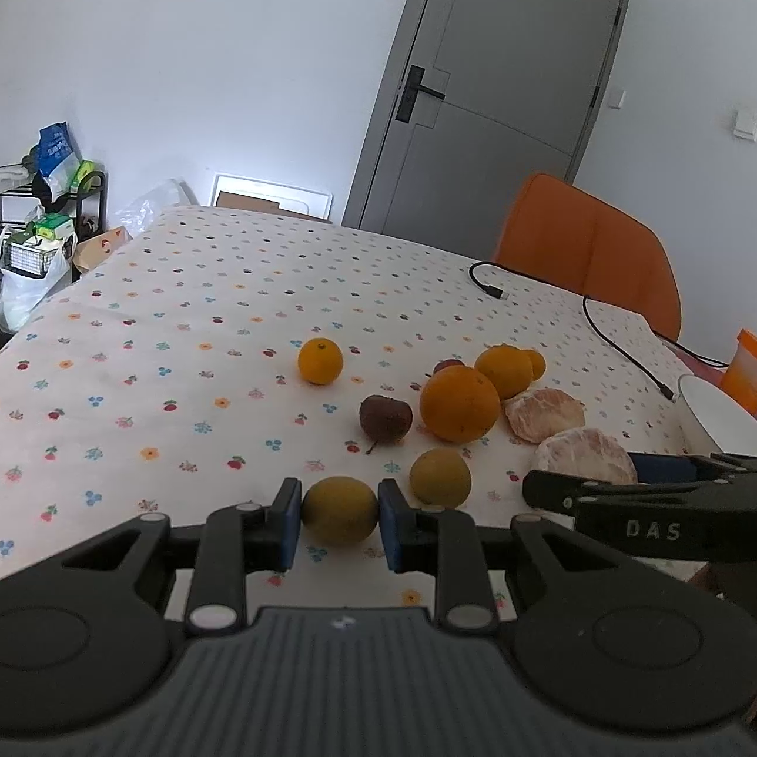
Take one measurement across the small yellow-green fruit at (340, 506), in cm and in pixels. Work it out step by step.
Actual size ≈ 2.4 cm
Edge pixels: (340, 476), (340, 547)
Size in the image = 547 − 476 = 71 px
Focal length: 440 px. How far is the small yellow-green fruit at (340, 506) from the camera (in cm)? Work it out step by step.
Depth = focal length × actual size ÷ size in the image = 440 × 2.4 ÷ 71 = 14.9 cm
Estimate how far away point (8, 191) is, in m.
1.253
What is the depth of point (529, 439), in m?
0.245
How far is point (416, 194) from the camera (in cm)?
158.8
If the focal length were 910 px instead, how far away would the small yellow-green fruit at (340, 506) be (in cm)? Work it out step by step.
Depth = focal length × actual size ÷ size in the image = 910 × 2.4 ÷ 71 = 30.8 cm
